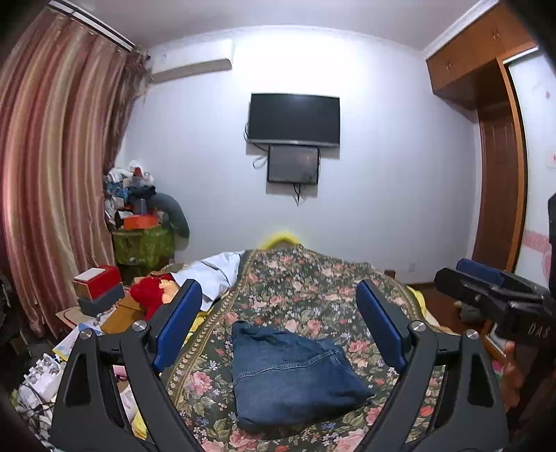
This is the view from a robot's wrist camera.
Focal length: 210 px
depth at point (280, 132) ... 159.1 cm
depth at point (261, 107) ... 155.8 cm
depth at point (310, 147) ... 160.2 cm
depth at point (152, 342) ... 6.2 cm
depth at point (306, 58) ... 150.1 cm
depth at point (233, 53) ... 147.5 cm
